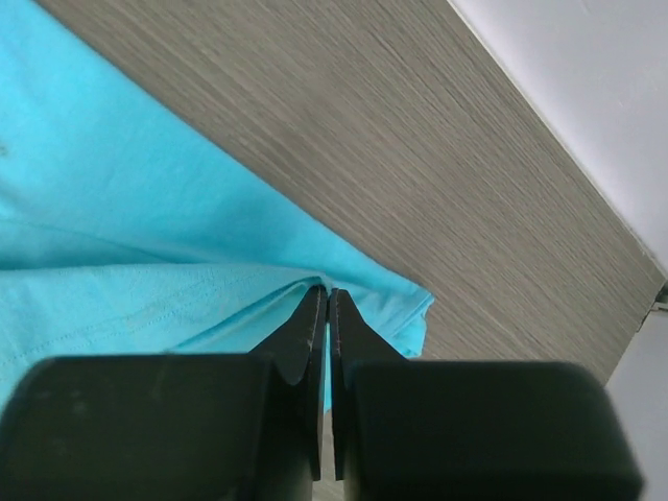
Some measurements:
I'm trying to tell which is farther from the camera, the spot at pixel (x=629, y=179) or the spot at pixel (x=615, y=104).
Answer: The spot at pixel (x=629, y=179)
How far is the spot at pixel (x=366, y=145) from where the picture was taken? (in inches)
Answer: 10.4 inches
Identify the one closer to the camera: the spot at pixel (x=538, y=172) or the spot at pixel (x=18, y=60).
Answer: The spot at pixel (x=18, y=60)
The spot at pixel (x=325, y=137) is how far from the camera? (in inches)
Answer: 10.0 inches
What's the length of the vector from the spot at pixel (x=325, y=137) to the spot at pixel (x=366, y=145)? (in inches)
Answer: 1.1 inches
Tell me the distance from the viewpoint to the spot at pixel (x=507, y=385). (in inches)
Answer: 1.3 inches
